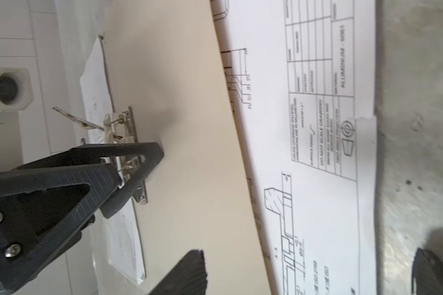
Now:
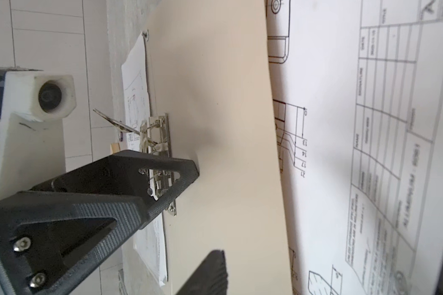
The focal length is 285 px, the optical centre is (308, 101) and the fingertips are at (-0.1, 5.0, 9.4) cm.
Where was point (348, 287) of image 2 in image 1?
[296, 181]
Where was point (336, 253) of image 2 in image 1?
[283, 159]
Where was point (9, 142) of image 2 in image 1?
out of view
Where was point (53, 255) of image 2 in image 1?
[26, 230]
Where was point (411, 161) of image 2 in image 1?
[339, 40]
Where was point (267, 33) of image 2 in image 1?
out of view
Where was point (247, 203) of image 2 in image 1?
[211, 174]
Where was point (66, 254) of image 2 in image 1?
[40, 233]
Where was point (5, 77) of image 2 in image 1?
out of view
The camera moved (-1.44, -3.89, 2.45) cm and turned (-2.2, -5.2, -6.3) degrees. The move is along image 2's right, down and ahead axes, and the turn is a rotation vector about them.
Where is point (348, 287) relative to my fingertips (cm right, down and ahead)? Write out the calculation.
Same point in image 1: (296, 181)
Lens distortion: small
Corrected for the turn = (296, 181) rotated by (2.2, 5.2, 6.3) degrees = (314, 169)
Parallax in y = 169 - 287 = -118 px
Pixels from centre = 169 - 101 = 68 px
Depth = (focal length * move down - pixels from centre * move ahead) / parallax = (285 * (-3.89) - 68 * 2.45) / (-118) = (-1108.65 - 166.6) / (-118) = -1275.25 / (-118) = 10.8 cm
Right of the camera ≈ 1.5 cm
Down from the camera ≈ 6.6 cm
From the fingertips = (right, down, depth) - fingertips = (1.5, 6.6, 10.8) - (-0.1, 5.0, 9.4) = (1.6, 1.6, 1.4) cm
Between the fingers? no
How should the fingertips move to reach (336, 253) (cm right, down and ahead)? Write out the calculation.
Same point in image 1: (283, 159)
Lens distortion: small
Corrected for the turn = (283, 159) rotated by (2.2, 5.2, 6.3) degrees = (303, 146)
Parallax in y = 146 - 253 = -107 px
Pixels from centre = 146 - 101 = 45 px
Depth = (focal length * move down - pixels from centre * move ahead) / parallax = (285 * (-3.89) - 45 * 2.45) / (-107) = (-1108.65 - 110.25) / (-107) = -1218.9 / (-107) = 11.4 cm
Right of the camera ≈ 1.1 cm
Down from the camera ≈ 5.7 cm
From the fingertips = (right, down, depth) - fingertips = (1.1, 5.7, 11.4) - (-0.1, 5.0, 9.4) = (1.2, 0.7, 2.0) cm
Between the fingers? maybe
